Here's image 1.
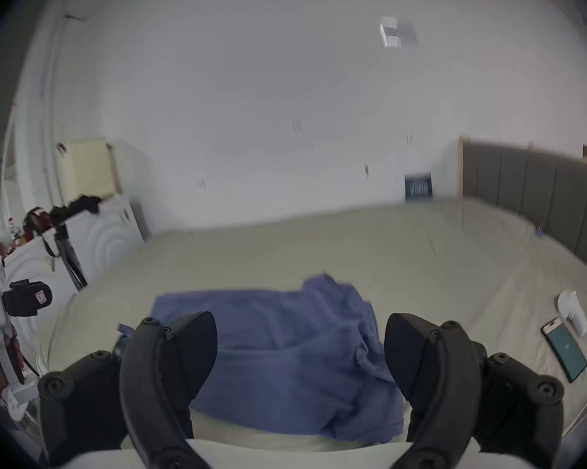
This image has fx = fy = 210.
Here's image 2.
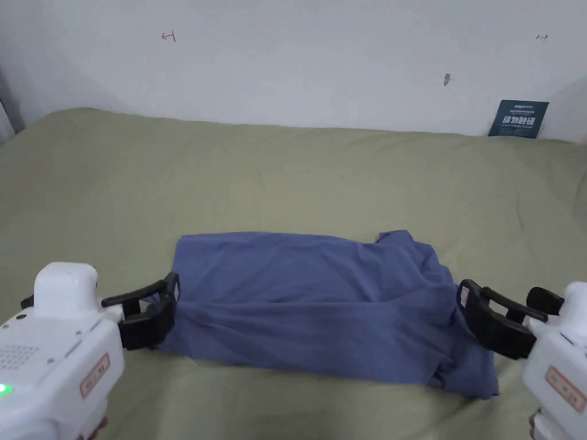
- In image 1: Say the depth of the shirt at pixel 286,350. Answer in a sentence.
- It's about 33.4 cm away.
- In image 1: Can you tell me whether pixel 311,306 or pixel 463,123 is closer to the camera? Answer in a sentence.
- Pixel 311,306 is closer.
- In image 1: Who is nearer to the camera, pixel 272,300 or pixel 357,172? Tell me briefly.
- Pixel 272,300.
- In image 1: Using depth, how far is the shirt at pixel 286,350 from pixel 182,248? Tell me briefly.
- Estimated: 81.0 cm.
